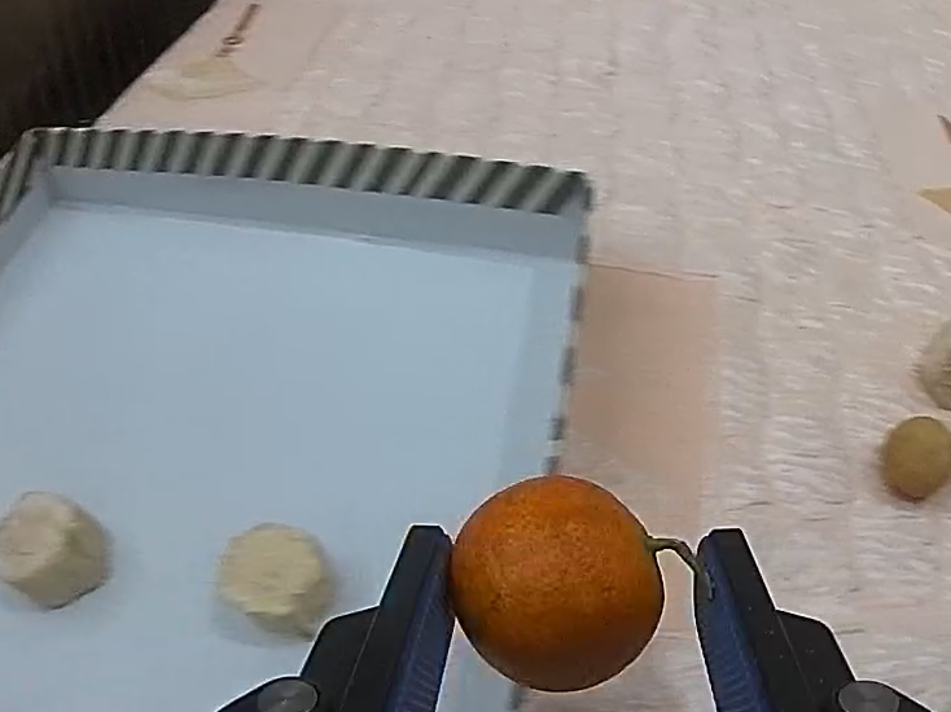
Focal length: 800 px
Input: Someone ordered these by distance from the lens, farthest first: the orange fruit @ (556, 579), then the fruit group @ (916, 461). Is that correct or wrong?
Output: wrong
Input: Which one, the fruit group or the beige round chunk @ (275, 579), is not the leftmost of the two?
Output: the fruit group
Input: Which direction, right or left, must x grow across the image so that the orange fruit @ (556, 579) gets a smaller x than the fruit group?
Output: right
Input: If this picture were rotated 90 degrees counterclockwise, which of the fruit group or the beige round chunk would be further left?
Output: the fruit group
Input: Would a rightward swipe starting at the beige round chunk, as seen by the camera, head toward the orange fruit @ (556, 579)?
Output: yes
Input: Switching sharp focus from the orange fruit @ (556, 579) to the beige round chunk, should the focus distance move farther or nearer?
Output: farther
